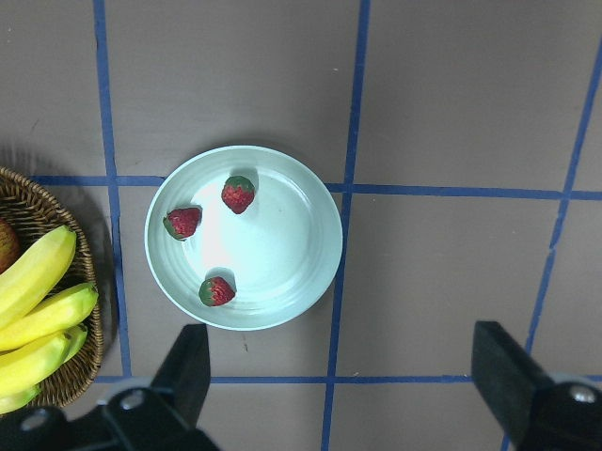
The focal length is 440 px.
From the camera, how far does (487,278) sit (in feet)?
1.64

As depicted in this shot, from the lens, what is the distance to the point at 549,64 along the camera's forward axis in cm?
43.1

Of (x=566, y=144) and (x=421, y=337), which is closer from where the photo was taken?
(x=566, y=144)

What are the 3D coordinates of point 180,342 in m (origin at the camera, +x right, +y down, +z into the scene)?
(-0.037, 0.034, 0.127)

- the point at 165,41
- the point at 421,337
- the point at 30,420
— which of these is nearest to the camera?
the point at 30,420

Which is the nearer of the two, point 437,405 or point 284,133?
point 284,133

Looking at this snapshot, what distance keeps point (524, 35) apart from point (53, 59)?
1.451ft

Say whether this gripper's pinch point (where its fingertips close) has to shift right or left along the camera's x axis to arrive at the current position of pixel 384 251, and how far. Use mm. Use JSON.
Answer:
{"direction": "right", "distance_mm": 71}

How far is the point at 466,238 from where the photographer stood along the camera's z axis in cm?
48.3

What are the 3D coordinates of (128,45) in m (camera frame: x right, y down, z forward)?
(-0.165, -0.164, 0.402)

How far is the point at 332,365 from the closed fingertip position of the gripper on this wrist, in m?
0.39

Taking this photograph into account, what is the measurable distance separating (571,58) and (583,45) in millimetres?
16

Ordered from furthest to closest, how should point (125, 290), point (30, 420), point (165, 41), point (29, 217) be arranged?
point (125, 290) → point (29, 217) → point (165, 41) → point (30, 420)

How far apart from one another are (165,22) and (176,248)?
0.22 metres

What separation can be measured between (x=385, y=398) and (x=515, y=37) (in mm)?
427

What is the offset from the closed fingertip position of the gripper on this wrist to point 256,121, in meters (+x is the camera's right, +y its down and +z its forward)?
(-0.063, -0.139, 0.272)

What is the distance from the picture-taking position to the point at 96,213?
448 mm

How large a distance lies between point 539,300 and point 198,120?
16.96 inches

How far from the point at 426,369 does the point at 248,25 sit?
0.43m

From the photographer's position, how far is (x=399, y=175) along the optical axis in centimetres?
45.6

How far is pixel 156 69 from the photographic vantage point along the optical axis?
410 mm

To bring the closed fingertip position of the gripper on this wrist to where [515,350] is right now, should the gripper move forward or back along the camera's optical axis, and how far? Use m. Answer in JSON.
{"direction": "back", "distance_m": 0.039}

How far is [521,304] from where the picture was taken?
0.51 metres

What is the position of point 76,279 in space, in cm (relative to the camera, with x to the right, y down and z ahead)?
(-23.6, 5.6, 44.7)

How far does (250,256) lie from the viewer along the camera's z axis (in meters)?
0.47

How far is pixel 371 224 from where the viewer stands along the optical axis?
471mm

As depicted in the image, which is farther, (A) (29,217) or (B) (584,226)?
(B) (584,226)
